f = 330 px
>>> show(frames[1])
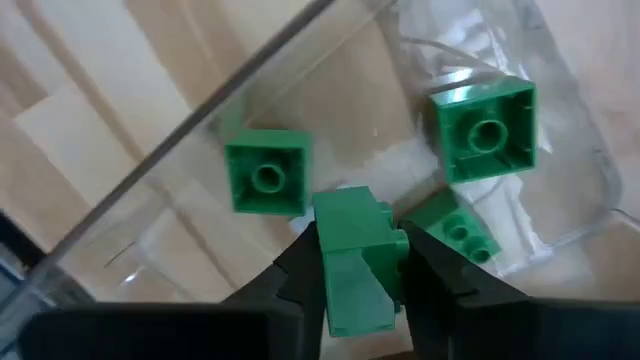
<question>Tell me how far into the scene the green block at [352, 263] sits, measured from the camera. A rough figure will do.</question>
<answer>8 cm from the camera.</answer>
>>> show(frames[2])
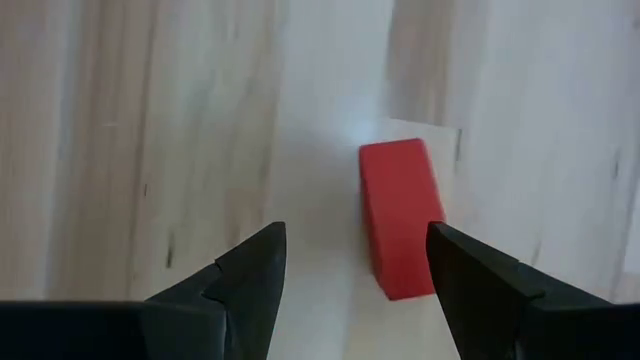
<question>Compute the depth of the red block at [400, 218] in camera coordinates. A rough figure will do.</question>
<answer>Close to 14 cm.</answer>
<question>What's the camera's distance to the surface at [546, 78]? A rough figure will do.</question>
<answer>It's roughly 15 cm from the lens.</answer>
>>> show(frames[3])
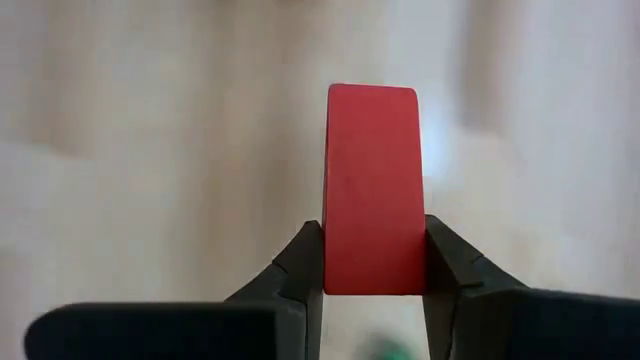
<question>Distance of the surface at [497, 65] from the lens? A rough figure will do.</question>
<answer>Its depth is about 21 cm.</answer>
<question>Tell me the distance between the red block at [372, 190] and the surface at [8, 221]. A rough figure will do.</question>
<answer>Best guess: 29 cm.</answer>
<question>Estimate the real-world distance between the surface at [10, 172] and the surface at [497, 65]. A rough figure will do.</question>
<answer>35 cm or so.</answer>
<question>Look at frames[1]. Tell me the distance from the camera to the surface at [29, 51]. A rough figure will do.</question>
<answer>About 15 cm.</answer>
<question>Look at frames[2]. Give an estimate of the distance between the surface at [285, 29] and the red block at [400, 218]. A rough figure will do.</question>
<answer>10 cm</answer>
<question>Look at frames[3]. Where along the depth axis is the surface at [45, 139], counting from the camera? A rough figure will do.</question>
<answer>Depth: 23 cm.</answer>
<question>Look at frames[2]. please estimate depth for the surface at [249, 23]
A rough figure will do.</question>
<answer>14 cm or so.</answer>
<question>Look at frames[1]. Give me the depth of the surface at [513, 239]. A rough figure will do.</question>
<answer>It's 17 cm away.</answer>
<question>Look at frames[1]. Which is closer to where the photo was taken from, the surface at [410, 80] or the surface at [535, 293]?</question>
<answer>The surface at [410, 80].</answer>
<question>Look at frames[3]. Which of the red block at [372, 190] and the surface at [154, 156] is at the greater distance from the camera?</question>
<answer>The surface at [154, 156] is the farther one.</answer>
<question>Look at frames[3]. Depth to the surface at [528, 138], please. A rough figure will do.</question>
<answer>Its depth is about 21 cm.</answer>
